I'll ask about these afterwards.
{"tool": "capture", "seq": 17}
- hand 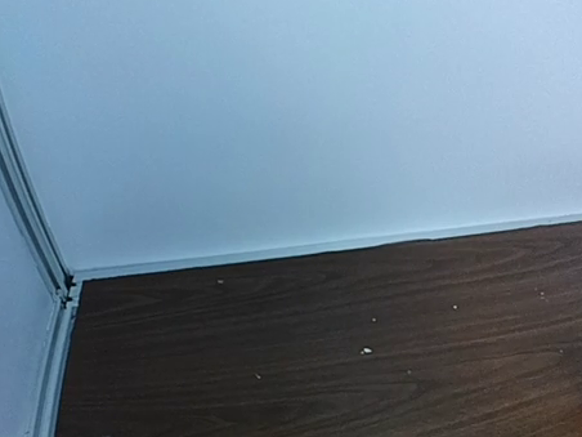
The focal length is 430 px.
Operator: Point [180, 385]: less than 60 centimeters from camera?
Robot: Yes.
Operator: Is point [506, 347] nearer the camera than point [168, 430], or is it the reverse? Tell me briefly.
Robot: Point [168, 430] is the nearer one.
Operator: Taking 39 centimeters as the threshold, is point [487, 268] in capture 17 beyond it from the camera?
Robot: Yes.
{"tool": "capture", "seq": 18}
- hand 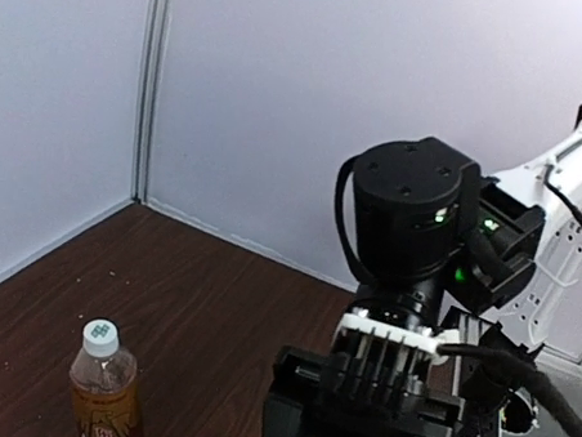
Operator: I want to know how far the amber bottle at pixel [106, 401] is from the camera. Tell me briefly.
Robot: That's 33.1 centimeters.
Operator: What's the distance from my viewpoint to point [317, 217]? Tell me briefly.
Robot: Around 80.7 centimeters.
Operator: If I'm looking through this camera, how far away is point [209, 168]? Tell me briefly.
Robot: Approximately 85.9 centimeters.
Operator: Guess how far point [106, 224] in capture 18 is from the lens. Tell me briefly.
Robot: I'd say 79.4 centimeters.
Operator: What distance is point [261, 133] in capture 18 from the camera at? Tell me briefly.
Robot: Around 78.9 centimeters.
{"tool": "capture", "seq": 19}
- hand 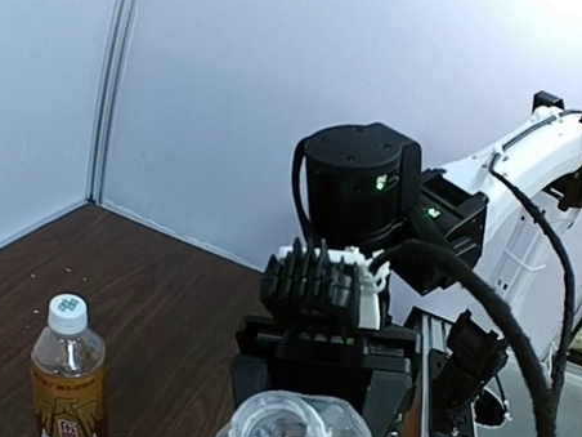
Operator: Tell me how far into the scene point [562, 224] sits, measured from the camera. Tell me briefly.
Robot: Its depth is about 43.8 centimeters.
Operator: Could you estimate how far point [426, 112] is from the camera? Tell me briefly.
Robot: Around 67.7 centimeters.
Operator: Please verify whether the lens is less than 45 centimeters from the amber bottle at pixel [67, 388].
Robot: Yes.
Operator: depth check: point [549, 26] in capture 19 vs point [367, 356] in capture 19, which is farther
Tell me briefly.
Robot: Point [549, 26] in capture 19.
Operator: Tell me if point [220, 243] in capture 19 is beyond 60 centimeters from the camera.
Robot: Yes.
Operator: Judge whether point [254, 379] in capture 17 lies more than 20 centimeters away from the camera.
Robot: Yes.
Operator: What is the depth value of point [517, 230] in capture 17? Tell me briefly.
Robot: Its depth is about 64.5 centimeters.
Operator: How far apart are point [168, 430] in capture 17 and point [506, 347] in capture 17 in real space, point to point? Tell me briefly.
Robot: The distance is about 40.0 centimeters.
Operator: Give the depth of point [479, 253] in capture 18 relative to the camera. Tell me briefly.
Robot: The camera is 24.9 centimeters from point [479, 253] in capture 18.
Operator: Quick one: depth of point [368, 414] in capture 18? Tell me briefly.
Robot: 18.3 centimeters, roughly.
